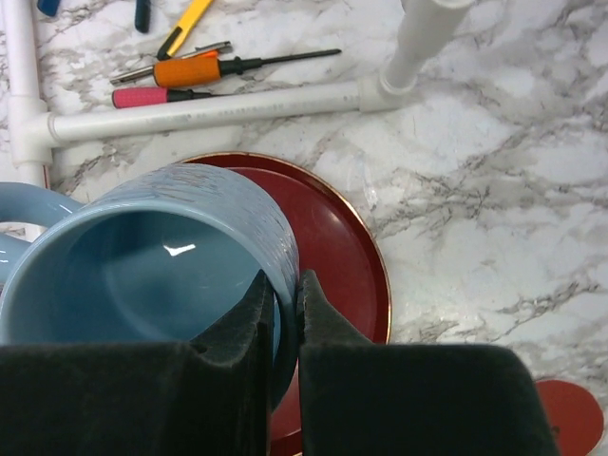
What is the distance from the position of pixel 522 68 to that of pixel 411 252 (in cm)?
21.5

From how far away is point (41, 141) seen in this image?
0.361 metres

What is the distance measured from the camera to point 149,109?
35.7 cm

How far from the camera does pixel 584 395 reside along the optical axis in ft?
1.187

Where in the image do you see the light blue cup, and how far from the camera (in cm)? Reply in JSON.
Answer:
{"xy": [142, 265], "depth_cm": 17.3}

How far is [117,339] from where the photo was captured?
0.522 feet

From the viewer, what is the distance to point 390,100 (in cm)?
34.3

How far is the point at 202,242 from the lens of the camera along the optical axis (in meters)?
0.180

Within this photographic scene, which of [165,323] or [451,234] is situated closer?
[165,323]

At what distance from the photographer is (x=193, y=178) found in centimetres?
13.5

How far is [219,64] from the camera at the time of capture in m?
0.366

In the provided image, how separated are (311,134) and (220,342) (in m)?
0.323

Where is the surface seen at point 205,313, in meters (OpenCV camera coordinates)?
(-0.050, 0.041, 0.183)

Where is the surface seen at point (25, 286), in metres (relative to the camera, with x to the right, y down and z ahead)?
(-0.086, 0.017, 0.113)

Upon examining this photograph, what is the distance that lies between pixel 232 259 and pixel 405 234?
23.5 cm

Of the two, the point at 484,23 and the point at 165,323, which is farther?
the point at 484,23

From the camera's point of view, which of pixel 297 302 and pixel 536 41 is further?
pixel 536 41

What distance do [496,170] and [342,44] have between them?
20.1 cm
